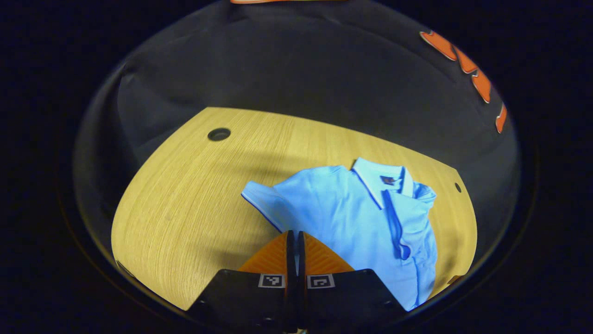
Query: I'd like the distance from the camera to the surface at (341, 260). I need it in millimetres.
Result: 85 millimetres
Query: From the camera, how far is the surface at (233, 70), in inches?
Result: 10.7 inches
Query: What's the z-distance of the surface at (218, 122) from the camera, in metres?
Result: 0.347 metres
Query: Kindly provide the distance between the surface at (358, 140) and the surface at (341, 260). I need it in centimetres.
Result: 36.5 centimetres
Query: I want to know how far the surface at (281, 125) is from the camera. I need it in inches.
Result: 14.5 inches
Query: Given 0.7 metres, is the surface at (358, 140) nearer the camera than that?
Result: yes
